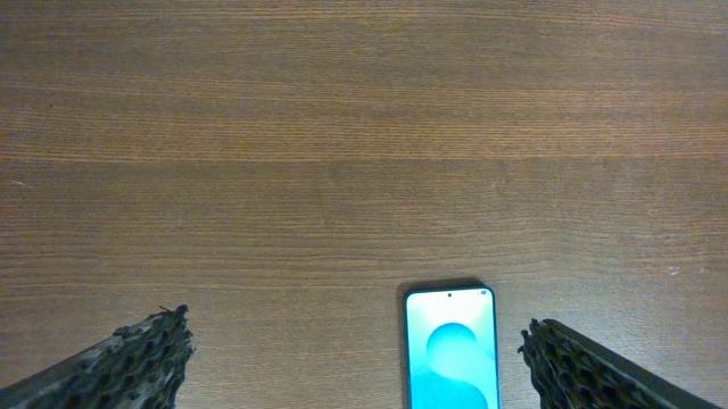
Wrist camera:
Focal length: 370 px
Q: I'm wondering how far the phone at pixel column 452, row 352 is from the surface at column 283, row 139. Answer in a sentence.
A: The estimated distance from the phone at pixel column 452, row 352 to the surface at column 283, row 139 is 22.2 cm.
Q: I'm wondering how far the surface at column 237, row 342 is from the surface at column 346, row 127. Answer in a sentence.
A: The estimated distance from the surface at column 237, row 342 to the surface at column 346, row 127 is 19.5 cm.
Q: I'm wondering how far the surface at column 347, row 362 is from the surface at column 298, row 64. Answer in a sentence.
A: The estimated distance from the surface at column 347, row 362 to the surface at column 298, row 64 is 24.9 cm.
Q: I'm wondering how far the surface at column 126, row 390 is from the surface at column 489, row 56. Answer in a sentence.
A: The estimated distance from the surface at column 126, row 390 to the surface at column 489, row 56 is 33.3 cm.
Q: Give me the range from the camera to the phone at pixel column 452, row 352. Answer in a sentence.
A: The phone at pixel column 452, row 352 is at a depth of 30.0 cm.
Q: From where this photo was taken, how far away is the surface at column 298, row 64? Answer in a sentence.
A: Relative to the camera, the surface at column 298, row 64 sits at a depth of 30.4 cm.
